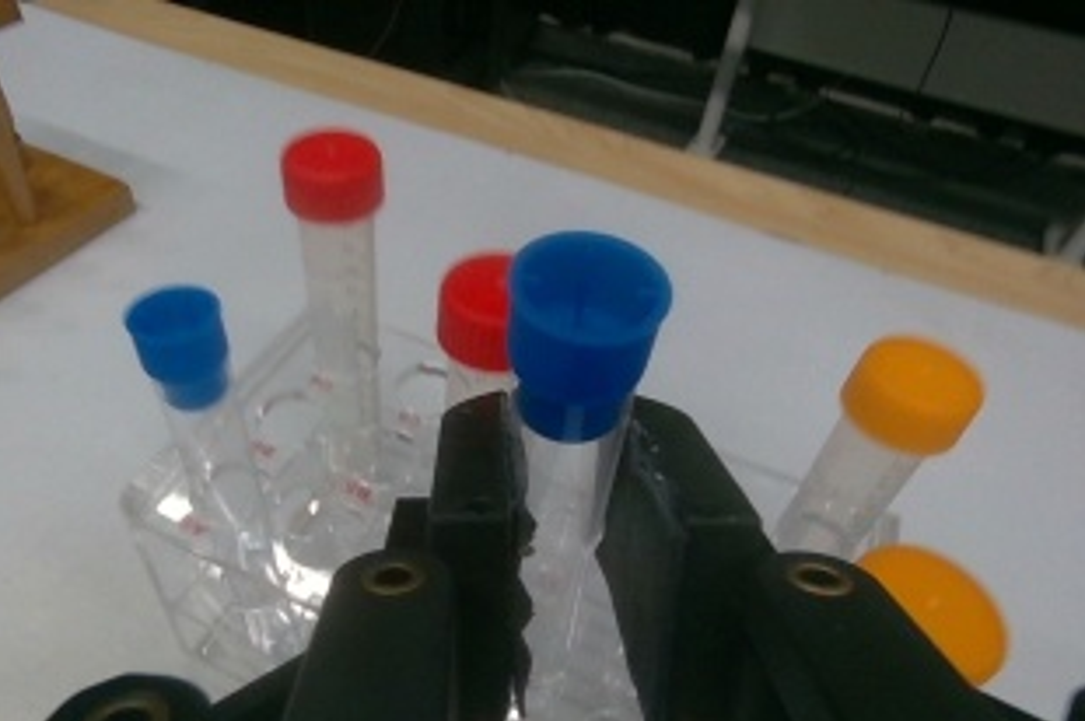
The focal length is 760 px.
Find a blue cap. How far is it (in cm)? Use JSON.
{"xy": [593, 288], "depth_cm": 6.3}
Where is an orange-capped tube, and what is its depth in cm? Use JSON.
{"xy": [911, 393], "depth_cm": 13.0}
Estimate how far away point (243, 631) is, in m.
0.21
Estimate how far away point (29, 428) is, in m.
0.26
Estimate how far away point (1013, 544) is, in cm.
26.0
